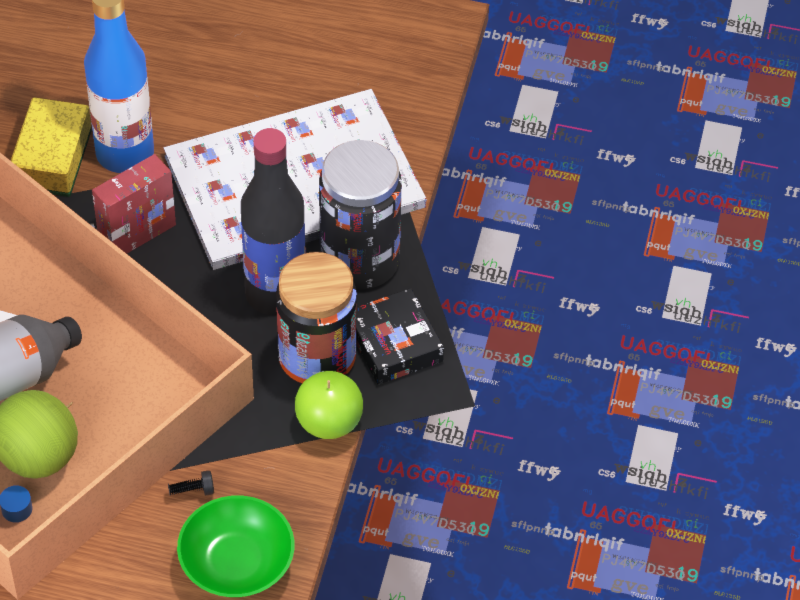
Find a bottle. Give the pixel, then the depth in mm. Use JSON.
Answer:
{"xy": [117, 91], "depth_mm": 2401}

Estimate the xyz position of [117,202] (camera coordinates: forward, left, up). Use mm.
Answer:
(2372, 272, 94)

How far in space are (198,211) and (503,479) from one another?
0.751 metres

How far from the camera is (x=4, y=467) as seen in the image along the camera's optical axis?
7.514ft

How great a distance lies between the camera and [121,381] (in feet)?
7.708

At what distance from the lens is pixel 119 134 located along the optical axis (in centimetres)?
245.3

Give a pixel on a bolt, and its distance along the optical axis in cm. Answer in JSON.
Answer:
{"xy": [194, 485], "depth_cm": 226.8}

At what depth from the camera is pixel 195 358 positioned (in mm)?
2367

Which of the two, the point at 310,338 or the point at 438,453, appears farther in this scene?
the point at 438,453

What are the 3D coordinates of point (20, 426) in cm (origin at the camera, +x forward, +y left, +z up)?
(222.5, 34.3, -11.4)

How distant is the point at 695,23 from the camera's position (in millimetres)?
3511

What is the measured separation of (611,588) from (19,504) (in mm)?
955

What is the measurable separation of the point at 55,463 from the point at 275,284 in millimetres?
280

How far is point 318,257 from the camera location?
228.9 cm

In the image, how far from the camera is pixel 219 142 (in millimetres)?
2511

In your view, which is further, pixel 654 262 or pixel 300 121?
pixel 654 262

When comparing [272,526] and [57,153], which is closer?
[272,526]

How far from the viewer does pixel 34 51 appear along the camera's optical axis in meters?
2.598

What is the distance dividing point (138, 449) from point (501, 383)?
0.991 meters
